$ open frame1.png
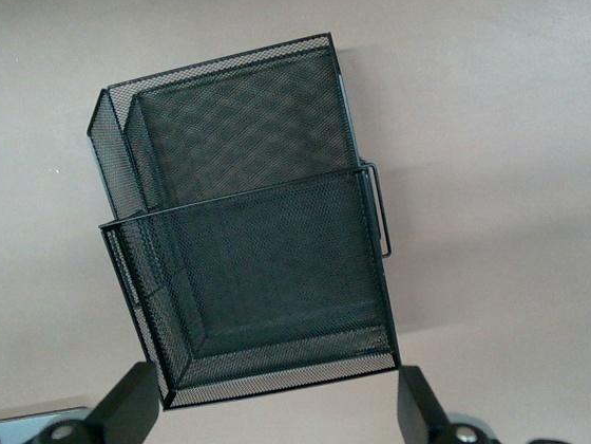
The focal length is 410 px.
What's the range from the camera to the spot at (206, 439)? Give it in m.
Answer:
In camera coordinates, the spot at (206, 439) has a depth of 0.596 m.
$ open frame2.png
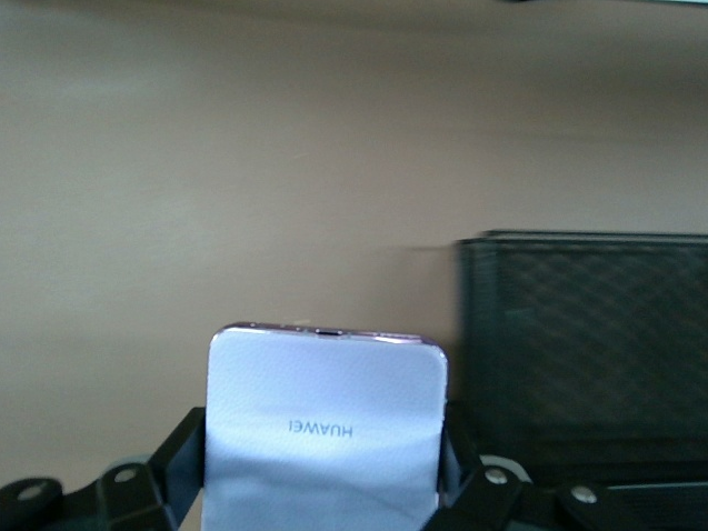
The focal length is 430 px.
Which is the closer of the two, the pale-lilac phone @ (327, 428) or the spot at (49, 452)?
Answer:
Of the pale-lilac phone @ (327, 428) and the spot at (49, 452), the lower depth value goes to the pale-lilac phone @ (327, 428).
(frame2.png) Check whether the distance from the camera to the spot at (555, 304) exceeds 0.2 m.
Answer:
Yes
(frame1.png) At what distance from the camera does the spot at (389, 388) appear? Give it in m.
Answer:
The z-distance from the camera to the spot at (389, 388) is 0.561 m.
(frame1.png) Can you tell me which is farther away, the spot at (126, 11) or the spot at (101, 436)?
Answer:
Given the spot at (126, 11) and the spot at (101, 436), the farther one from the lens is the spot at (126, 11).
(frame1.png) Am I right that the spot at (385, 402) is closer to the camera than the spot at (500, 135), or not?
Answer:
No
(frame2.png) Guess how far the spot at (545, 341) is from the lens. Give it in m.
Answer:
In camera coordinates, the spot at (545, 341) has a depth of 0.365 m.
